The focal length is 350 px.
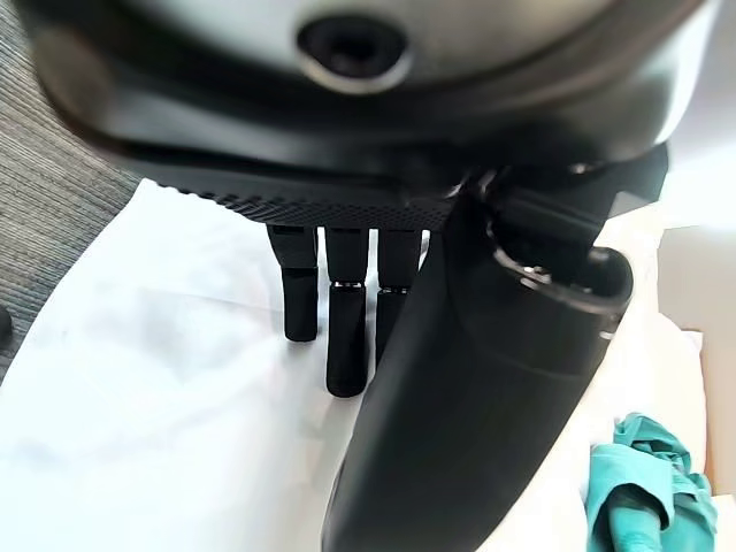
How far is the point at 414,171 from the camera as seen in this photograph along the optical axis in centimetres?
6.0

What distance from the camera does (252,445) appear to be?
0.432 feet

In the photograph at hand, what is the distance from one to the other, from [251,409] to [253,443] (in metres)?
0.013

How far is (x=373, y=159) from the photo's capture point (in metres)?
0.058

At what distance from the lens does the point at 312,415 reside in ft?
0.434

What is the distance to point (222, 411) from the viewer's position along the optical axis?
0.142m

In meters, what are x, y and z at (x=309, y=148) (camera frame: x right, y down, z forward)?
(-0.012, -0.023, 0.056)

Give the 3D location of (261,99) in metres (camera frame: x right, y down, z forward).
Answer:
(-0.018, -0.028, 0.052)

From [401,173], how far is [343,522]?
0.076m

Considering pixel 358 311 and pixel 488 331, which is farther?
pixel 358 311

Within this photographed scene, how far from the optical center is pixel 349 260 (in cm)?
13.2

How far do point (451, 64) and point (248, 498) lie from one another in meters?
0.140

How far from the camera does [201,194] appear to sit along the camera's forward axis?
7.0 centimetres

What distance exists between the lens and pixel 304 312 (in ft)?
0.467

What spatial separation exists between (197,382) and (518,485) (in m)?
0.137

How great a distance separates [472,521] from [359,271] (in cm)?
8.9

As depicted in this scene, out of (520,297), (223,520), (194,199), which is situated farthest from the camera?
(194,199)

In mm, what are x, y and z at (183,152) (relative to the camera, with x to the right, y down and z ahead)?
(-33, -23, 58)

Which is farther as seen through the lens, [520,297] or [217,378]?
[217,378]

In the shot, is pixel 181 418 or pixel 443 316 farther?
pixel 181 418

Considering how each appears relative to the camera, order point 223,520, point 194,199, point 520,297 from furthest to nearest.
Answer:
point 194,199 → point 223,520 → point 520,297

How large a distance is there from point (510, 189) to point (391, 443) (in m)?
0.050

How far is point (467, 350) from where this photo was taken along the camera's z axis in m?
0.057
